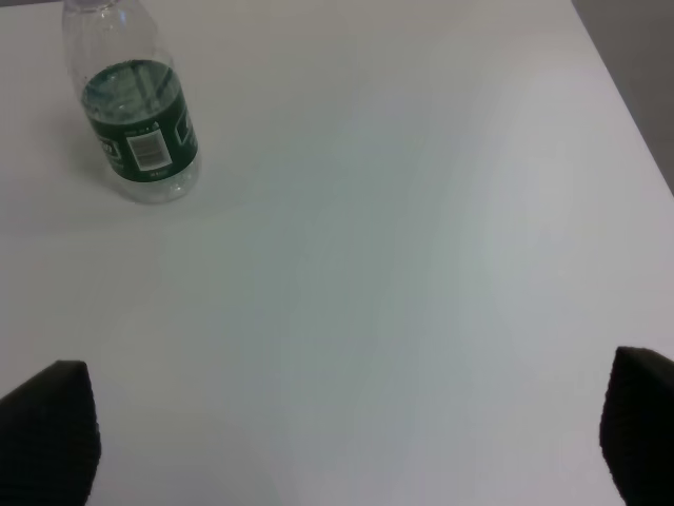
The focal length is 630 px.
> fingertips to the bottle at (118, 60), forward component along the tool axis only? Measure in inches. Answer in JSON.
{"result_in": 10.6}
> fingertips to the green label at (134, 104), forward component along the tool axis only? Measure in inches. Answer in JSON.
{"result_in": 10.9}
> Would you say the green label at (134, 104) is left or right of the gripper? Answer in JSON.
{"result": "left"}
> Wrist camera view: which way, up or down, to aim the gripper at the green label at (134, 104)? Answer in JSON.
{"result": "up"}
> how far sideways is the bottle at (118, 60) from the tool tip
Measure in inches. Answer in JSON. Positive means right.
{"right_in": -4.8}
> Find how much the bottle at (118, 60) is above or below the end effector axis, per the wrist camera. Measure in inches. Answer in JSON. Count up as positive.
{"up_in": 1.5}
